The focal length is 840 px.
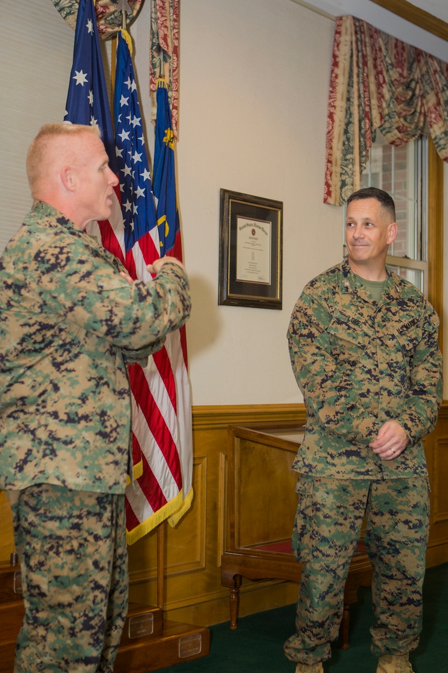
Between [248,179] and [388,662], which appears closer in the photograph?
[388,662]

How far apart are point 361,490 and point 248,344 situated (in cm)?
174

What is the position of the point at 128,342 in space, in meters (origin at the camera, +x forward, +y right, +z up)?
(1.95, -0.22, -0.01)

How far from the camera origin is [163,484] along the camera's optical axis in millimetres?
3433

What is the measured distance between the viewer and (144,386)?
338 centimetres

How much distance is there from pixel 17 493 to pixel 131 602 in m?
1.67

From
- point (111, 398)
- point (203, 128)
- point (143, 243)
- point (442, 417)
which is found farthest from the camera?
point (442, 417)

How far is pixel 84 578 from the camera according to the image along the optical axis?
6.52 ft

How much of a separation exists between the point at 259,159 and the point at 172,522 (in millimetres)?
1896

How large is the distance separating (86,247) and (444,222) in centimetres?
433

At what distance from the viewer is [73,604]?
1.98 m

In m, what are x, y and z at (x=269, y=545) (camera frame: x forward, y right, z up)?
(3.92, 0.21, -0.97)

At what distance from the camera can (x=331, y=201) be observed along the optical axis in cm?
471

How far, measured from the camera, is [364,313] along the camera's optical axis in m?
2.69

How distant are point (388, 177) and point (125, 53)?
8.63 ft

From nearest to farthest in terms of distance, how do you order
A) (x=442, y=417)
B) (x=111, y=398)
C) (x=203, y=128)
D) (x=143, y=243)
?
1. (x=111, y=398)
2. (x=143, y=243)
3. (x=203, y=128)
4. (x=442, y=417)

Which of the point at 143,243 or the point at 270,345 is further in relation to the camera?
the point at 270,345

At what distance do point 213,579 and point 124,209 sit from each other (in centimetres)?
181

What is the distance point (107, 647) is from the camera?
2.18 m

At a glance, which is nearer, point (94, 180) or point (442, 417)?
point (94, 180)

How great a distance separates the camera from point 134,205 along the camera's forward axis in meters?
3.41

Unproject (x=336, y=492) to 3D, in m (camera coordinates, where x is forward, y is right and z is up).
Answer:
(2.60, 0.35, -0.48)

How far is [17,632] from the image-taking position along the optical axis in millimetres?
2882
